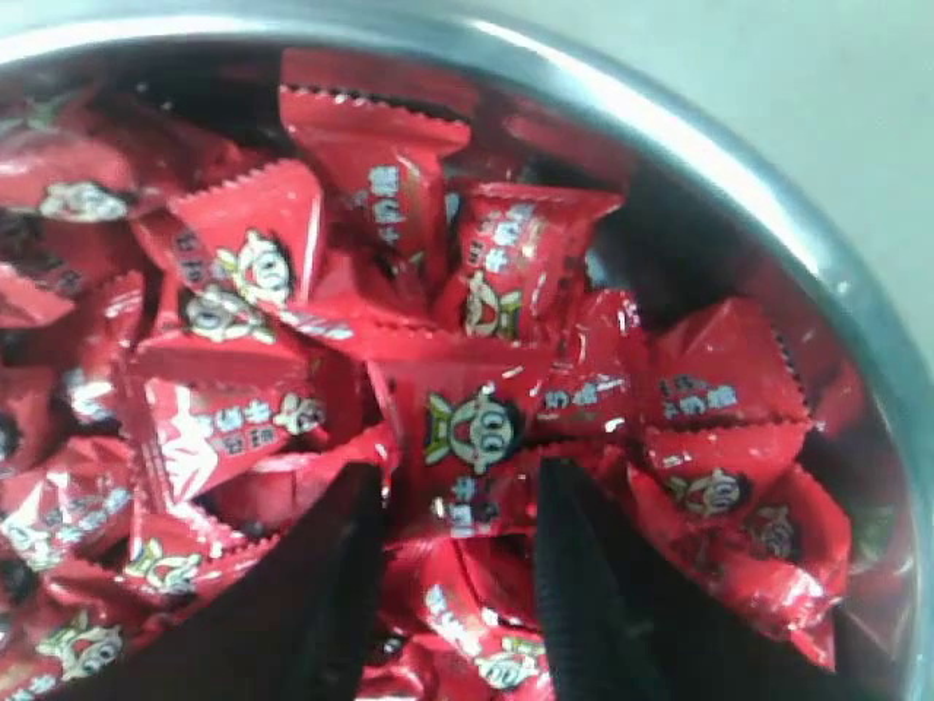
Tell me the width of the red candy located at 527,234 in the real world. In inches, please. Return JSON. Answer: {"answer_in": 0.8}
Find the distance between the bowl and the camera. In inches, please. Return JSON. Answer: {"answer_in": 4.2}
